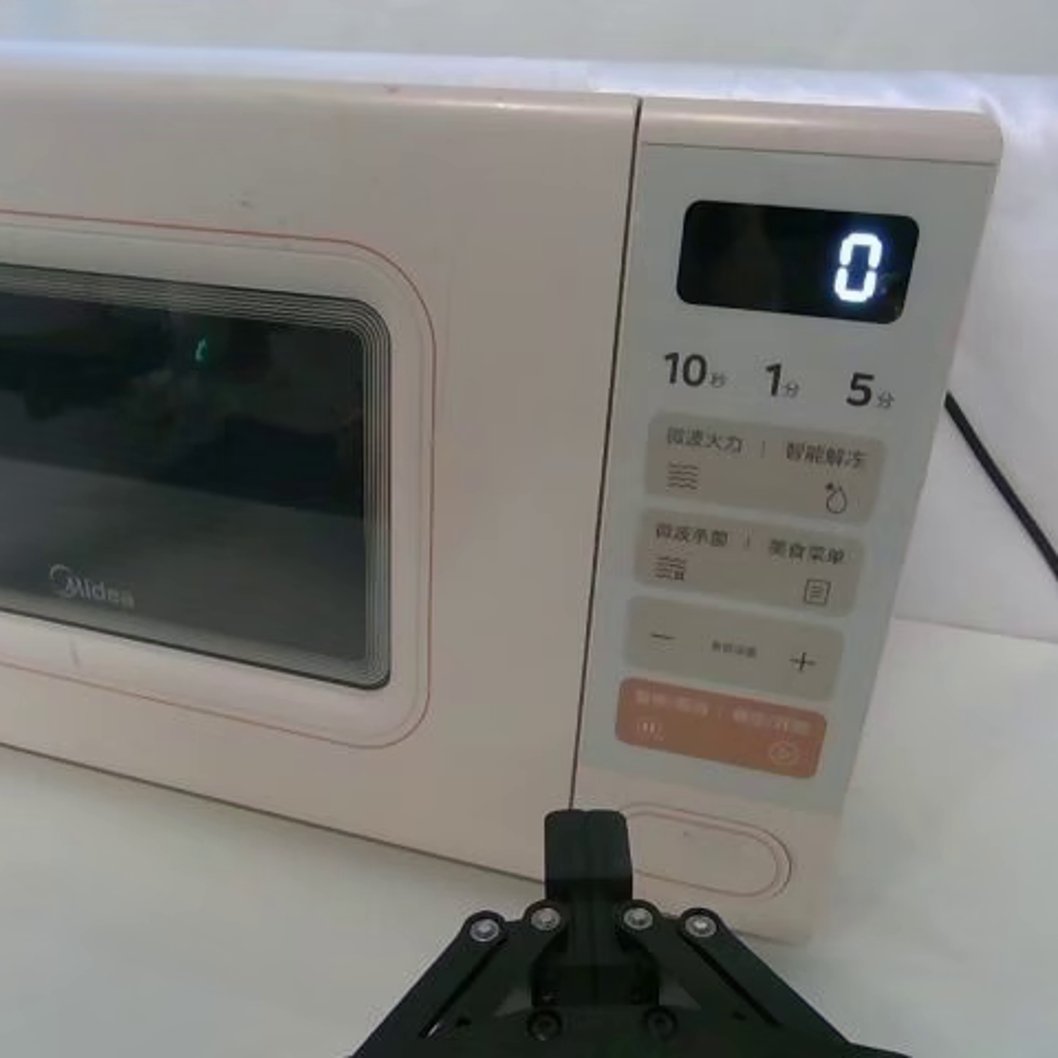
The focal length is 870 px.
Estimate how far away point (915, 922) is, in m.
0.31
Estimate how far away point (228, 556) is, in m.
0.28
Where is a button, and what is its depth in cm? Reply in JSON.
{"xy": [682, 849], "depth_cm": 27.1}
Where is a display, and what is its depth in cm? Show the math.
Pixel: (765, 258)
Edge pixels: (682, 248), (908, 271)
Span in the image = √((908 − 682)² + (271 − 248)²) = 227 px
Physical span ≈ 5.2 cm
Distance from the camera = focal length × physical span ÷ span in the image = 870 × 5.2 ÷ 227 = 19.9 cm
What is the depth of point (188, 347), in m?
0.26
